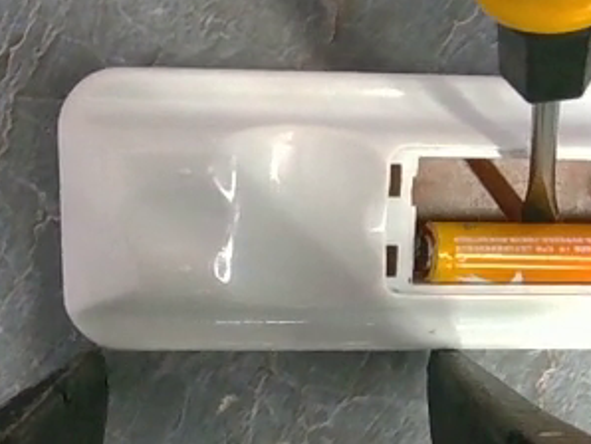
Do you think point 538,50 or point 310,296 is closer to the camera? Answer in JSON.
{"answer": "point 538,50"}

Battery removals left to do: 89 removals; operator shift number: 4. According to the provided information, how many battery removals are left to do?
There are 89 battery removals left to do.

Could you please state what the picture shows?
The picture shows a screwdriver tip inserted into the open battery compartment of a white remote control that contains an orange battery.

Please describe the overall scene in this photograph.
A white remote control lies on a mottled grey surface with its battery compartment open and an orange battery inside. A screwdriver with a yellow and black handle reaches into the compartment from above. Two dark gripper fingers are visible along the lower edge of the view.

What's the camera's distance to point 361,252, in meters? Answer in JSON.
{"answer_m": 0.137}

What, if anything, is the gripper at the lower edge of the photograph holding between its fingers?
Nothing is visibly held between them.

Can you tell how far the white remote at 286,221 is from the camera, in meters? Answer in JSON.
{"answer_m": 0.135}

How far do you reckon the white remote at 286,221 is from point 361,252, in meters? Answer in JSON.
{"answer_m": 0.014}

